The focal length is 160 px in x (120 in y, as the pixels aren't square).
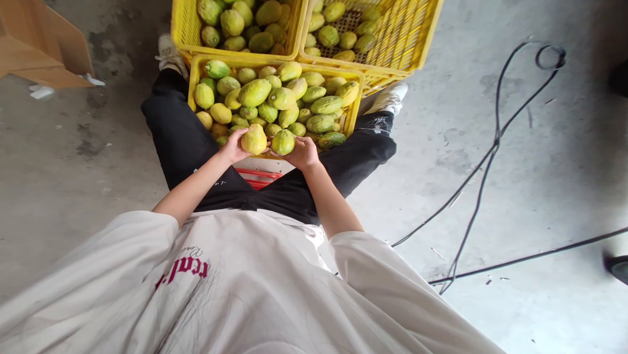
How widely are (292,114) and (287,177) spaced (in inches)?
9.47

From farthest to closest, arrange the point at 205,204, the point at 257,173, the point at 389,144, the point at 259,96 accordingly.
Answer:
the point at 257,173
the point at 389,144
the point at 259,96
the point at 205,204

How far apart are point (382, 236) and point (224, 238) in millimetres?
984

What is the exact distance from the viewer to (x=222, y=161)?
0.324 meters

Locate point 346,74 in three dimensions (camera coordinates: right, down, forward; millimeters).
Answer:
(85, -380, 509)

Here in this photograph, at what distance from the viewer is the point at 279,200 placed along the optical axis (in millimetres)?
337

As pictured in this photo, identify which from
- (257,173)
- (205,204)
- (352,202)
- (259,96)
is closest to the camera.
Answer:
(205,204)

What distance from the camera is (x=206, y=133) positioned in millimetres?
363

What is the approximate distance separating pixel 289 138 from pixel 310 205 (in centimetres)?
21.4

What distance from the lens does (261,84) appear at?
0.353 metres

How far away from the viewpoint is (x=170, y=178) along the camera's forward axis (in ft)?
0.956

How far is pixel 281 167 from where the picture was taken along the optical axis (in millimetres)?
732

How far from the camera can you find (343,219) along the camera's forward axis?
34.4 centimetres

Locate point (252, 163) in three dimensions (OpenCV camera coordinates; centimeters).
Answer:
(-26.2, -8.3, 68.2)

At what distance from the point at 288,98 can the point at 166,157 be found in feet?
1.154

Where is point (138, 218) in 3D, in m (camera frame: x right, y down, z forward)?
(-0.248, 0.084, 0.164)

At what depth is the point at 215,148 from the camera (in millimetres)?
374

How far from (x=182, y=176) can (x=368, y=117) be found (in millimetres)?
697

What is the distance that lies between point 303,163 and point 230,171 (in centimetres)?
18.5

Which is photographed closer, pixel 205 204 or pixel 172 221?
pixel 172 221

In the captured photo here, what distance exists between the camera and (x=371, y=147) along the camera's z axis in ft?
1.561

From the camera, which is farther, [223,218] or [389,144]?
[389,144]

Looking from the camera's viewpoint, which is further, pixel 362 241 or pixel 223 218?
pixel 362 241
